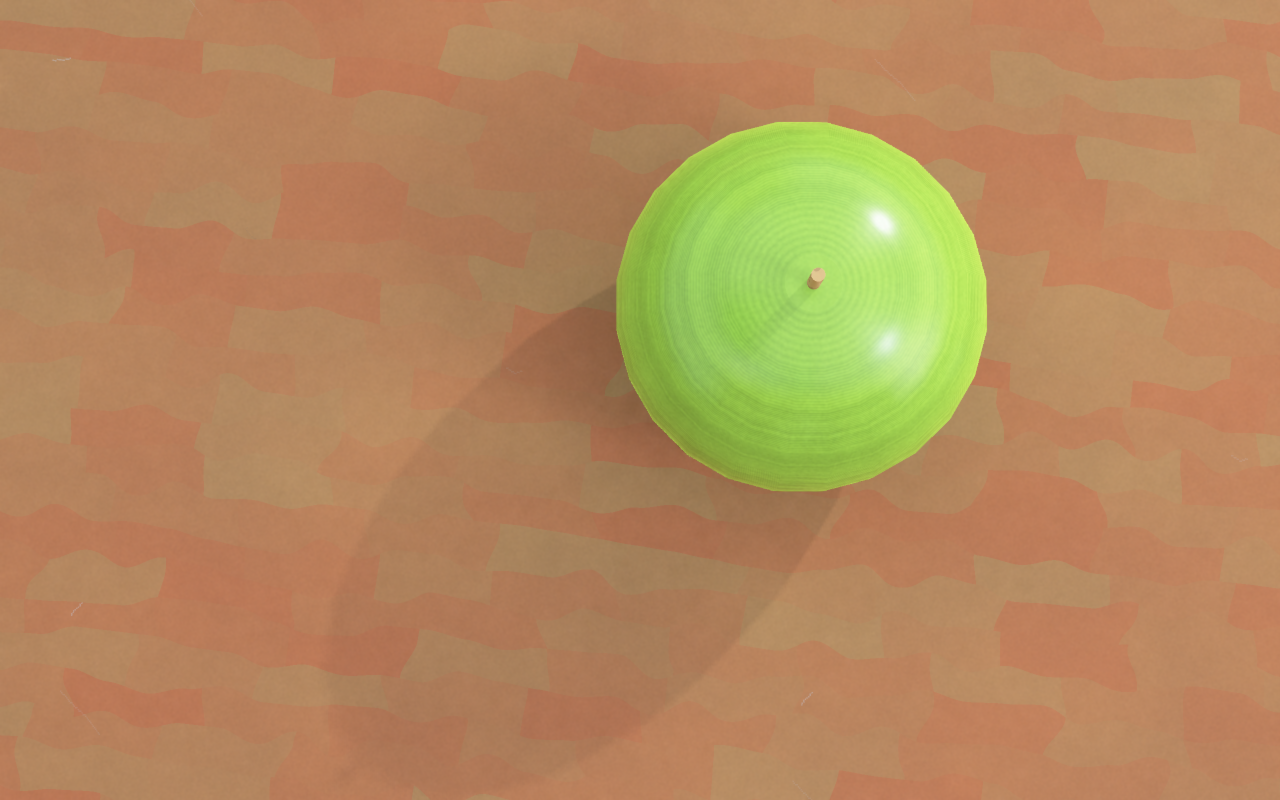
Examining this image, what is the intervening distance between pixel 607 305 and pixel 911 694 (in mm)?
104

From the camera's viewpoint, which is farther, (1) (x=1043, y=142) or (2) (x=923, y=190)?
(1) (x=1043, y=142)

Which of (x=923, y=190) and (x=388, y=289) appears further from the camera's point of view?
(x=388, y=289)

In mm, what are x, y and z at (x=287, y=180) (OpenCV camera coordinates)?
(-76, -47, 446)

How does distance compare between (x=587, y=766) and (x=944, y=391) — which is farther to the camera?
(x=587, y=766)

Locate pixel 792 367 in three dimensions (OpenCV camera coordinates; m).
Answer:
(0.028, -0.006, 0.377)

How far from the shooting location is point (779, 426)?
38.3cm

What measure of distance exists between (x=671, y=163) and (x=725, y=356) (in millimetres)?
80

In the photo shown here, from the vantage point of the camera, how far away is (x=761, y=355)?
0.377m

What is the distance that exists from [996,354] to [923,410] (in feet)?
0.195

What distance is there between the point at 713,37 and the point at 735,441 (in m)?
0.105

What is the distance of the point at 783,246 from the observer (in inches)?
14.86

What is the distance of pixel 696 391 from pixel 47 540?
0.491 ft

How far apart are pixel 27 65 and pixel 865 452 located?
7.95 inches

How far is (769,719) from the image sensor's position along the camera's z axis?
0.436 m

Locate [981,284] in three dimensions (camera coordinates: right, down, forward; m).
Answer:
(0.065, -0.022, 0.396)

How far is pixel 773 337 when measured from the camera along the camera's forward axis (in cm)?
37.7

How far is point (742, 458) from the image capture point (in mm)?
392

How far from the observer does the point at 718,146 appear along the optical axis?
39.9cm

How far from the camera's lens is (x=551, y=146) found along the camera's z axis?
447 mm

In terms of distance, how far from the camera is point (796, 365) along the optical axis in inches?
14.84
